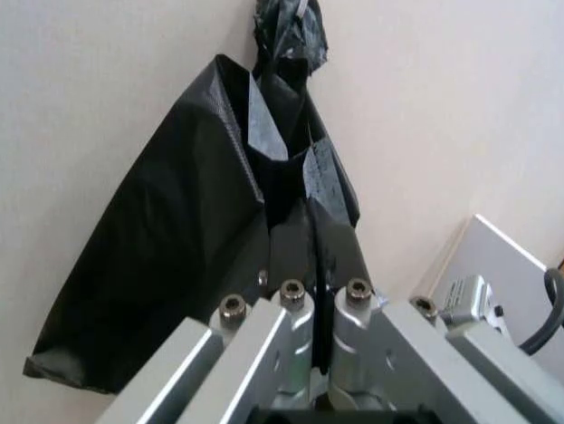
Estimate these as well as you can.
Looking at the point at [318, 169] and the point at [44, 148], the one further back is the point at [44, 148].
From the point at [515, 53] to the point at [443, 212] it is 262mm.
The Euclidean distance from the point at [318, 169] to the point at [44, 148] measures 264mm.
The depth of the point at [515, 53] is 540mm.
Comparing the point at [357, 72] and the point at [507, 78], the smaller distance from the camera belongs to the point at [357, 72].
